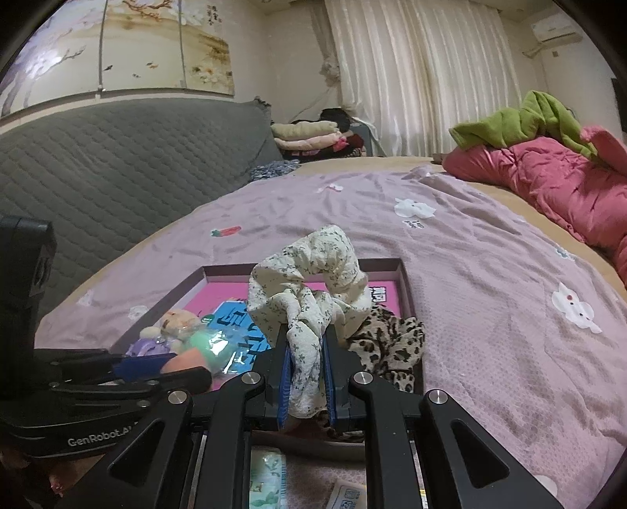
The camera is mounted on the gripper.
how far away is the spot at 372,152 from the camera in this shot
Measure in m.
About 2.359 m.
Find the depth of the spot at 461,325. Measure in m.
The camera is 0.200 m from the spot at 461,325.
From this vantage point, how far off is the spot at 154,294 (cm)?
I'd say 34.3 cm.
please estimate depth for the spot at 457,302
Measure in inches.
Its depth is about 9.0 in.
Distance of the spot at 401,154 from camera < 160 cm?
Nope
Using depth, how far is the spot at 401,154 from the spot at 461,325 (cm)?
Close to 269.0 cm.
